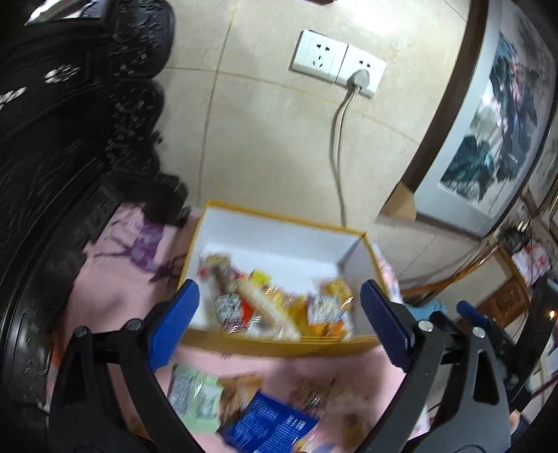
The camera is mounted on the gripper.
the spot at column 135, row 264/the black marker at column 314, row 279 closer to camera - No black marker visible
the pale green pack range from camera - 20.6 cm
yellow box pixel - column 279, row 343
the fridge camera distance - No fridge in this image
